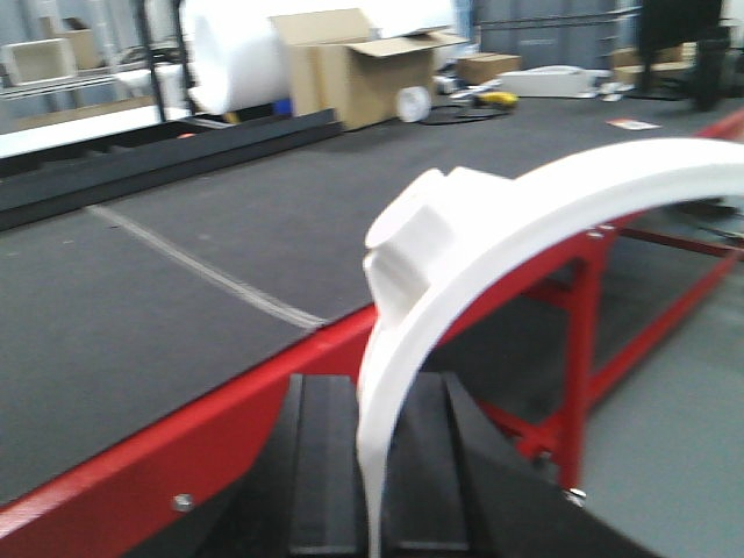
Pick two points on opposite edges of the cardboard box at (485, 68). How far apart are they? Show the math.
Actual span ≈ 24.1 cm
Endpoints: (457, 68), (520, 68)
Span in pixels = 520 - 457 = 63 px
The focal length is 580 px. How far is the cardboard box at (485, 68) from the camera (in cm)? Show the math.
Distance from the camera = focal length · actual span / span in pixels = 580 · 24.1 / 63 = 221.9 cm
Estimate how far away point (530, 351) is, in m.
1.891
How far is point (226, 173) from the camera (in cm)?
145.0
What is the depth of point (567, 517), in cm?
7.1
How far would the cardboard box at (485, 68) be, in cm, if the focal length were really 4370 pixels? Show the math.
Distance from the camera = focal length · actual span / span in pixels = 4370 · 24.1 / 63 = 1671.7 cm
